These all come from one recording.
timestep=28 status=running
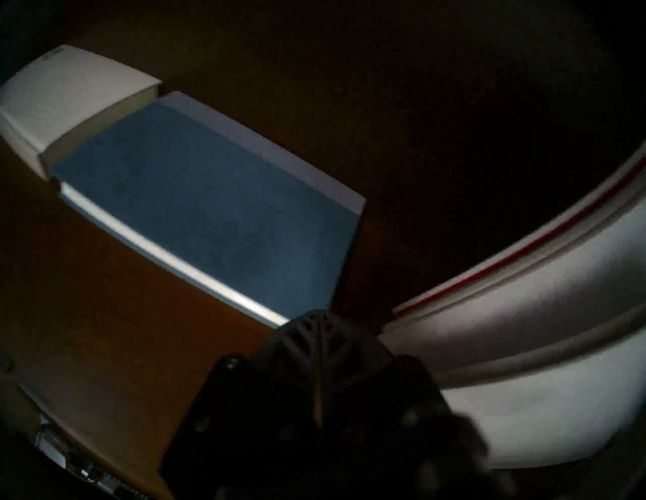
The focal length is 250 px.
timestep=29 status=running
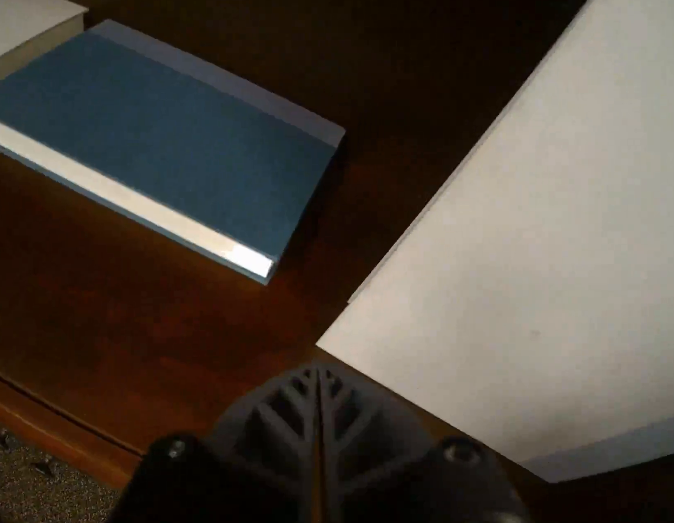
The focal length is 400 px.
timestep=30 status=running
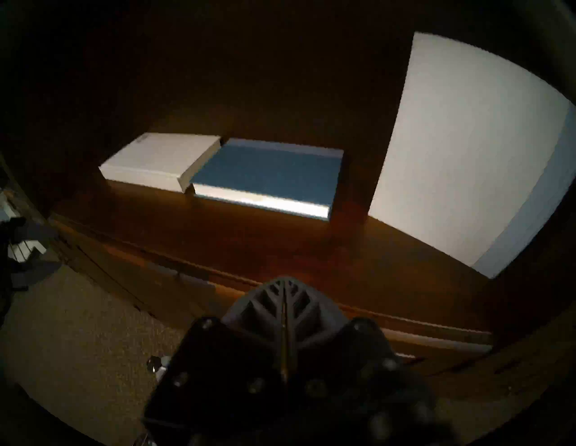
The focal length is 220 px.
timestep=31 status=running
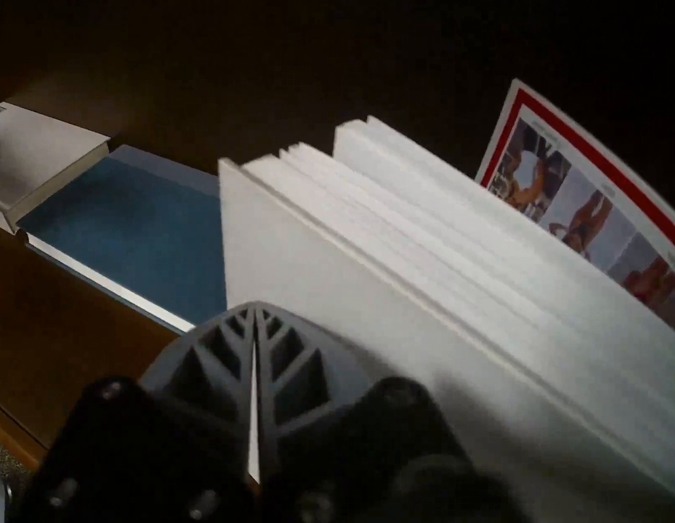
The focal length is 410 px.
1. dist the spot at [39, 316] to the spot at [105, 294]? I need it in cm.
5.9 cm
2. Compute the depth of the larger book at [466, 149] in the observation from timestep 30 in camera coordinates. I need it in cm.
19.1 cm
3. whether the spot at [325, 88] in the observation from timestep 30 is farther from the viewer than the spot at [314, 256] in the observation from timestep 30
Yes
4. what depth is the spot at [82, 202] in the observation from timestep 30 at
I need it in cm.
40.0 cm
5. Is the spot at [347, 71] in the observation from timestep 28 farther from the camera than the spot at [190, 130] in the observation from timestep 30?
No
